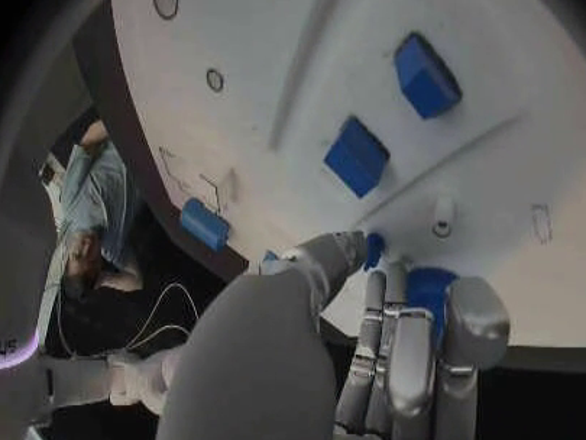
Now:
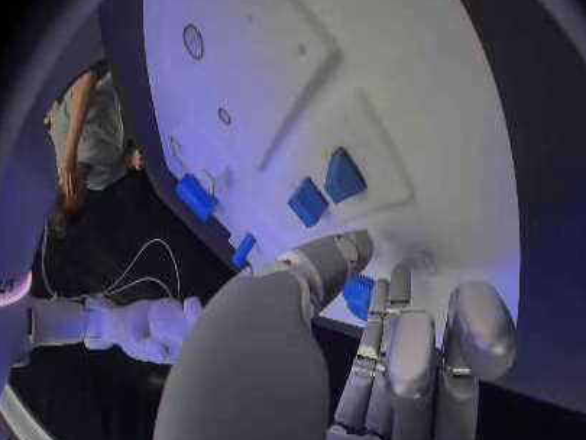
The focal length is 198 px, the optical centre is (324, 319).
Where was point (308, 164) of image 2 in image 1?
[350, 95]
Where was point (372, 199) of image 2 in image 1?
[466, 121]
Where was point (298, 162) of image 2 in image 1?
[332, 102]
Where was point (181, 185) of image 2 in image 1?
[185, 215]
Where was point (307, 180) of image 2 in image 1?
[352, 120]
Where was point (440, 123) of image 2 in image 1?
out of view
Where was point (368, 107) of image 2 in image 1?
out of view
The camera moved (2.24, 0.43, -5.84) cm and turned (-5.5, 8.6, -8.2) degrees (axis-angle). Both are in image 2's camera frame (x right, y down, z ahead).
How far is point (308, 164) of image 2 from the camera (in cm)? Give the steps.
Match in image 1: (350, 95)
Lens distortion: too large to triangulate
Depth ≈ 11.0 cm
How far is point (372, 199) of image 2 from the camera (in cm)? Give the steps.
Match in image 1: (466, 121)
Lens distortion: too large to triangulate
Depth ≈ 10.4 cm
